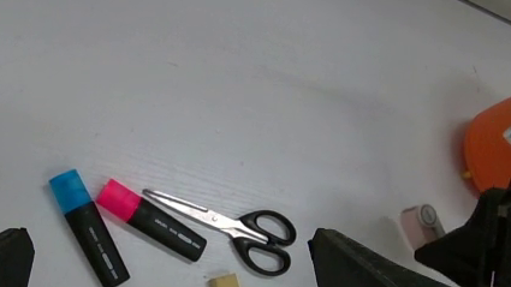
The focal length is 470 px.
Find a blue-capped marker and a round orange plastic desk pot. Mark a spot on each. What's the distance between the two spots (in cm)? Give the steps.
Blue-capped marker: at (81, 213), depth ~ 38.7 cm
Round orange plastic desk pot: at (492, 161), depth ~ 54.0 cm
Gap across the image ~ 44.3 cm
Depth gap = 54.0 - 38.7 = 15.3 cm
Straight-line distance = sqrt(gap across the image**2 + depth gap**2) = sqrt(44.3**2 + 15.3**2) = 46.9 cm
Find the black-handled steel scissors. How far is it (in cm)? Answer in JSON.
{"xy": [249, 237], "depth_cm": 45.0}
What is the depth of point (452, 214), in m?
0.564
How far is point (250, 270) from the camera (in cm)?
44.6
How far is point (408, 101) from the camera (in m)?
0.592
